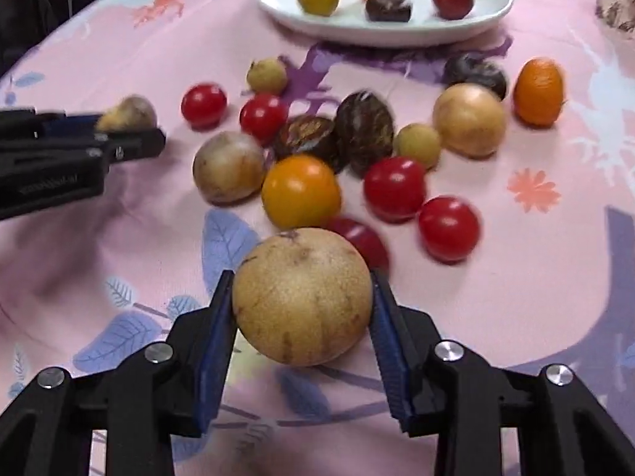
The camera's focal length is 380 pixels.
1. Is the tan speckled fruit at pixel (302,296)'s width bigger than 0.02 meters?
yes
